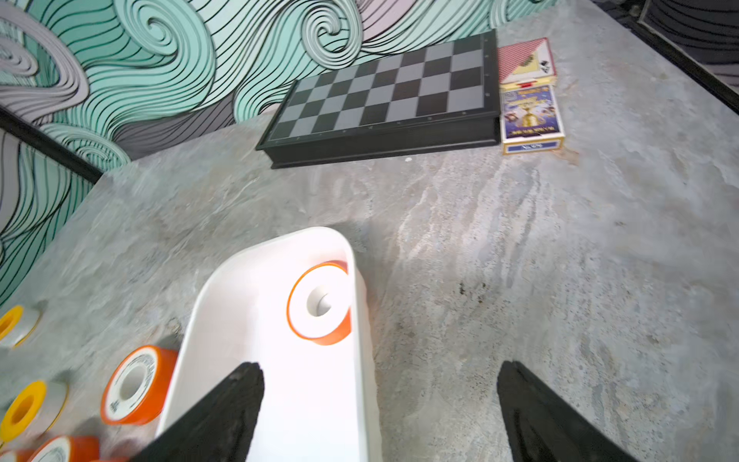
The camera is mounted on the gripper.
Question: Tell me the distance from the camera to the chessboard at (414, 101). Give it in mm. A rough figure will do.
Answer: 343

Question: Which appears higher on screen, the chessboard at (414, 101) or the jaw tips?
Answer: The chessboard at (414, 101).

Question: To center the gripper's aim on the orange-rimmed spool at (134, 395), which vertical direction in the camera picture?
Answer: down

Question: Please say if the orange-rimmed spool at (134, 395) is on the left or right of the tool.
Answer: left

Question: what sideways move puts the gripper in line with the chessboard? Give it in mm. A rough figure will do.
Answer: right 48

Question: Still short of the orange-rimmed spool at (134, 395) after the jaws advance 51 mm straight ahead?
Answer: Yep.

